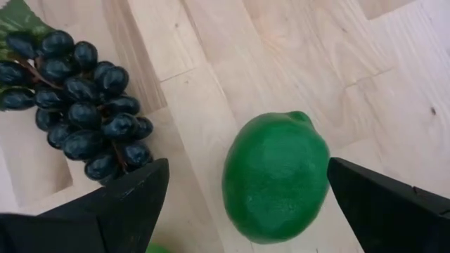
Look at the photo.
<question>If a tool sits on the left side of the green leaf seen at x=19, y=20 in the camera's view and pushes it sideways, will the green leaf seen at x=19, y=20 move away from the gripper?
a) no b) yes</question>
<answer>a</answer>
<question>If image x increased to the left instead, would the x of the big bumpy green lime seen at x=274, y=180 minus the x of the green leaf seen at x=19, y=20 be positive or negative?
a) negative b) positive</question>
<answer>a</answer>
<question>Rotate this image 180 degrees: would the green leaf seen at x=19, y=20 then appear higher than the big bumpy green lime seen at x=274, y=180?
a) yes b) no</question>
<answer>b</answer>
